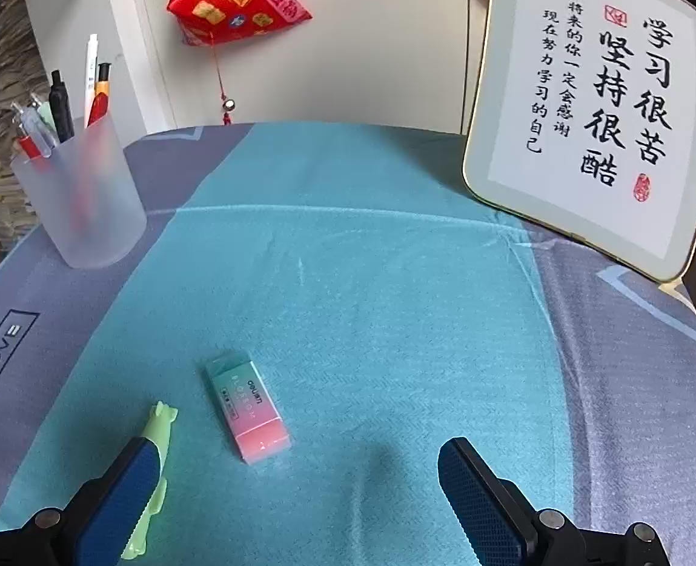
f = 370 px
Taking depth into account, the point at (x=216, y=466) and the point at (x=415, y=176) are 0.248 metres apart.
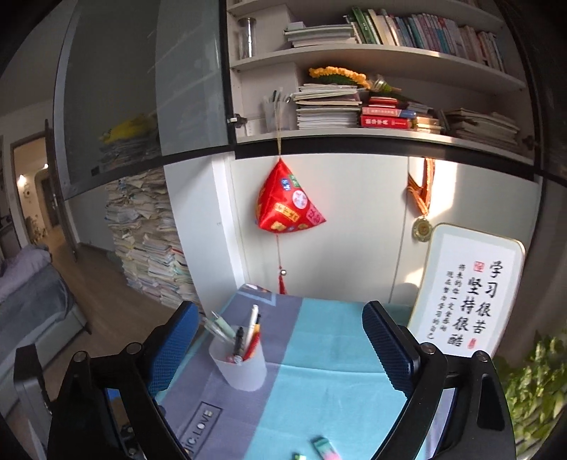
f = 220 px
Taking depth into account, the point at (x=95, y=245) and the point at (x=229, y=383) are 3.125 metres apart.
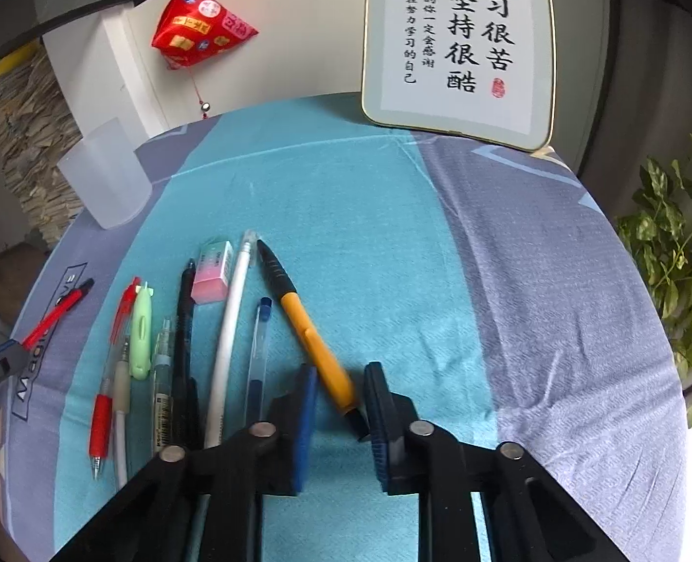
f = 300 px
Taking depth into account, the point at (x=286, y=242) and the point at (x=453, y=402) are 0.133 metres apart.
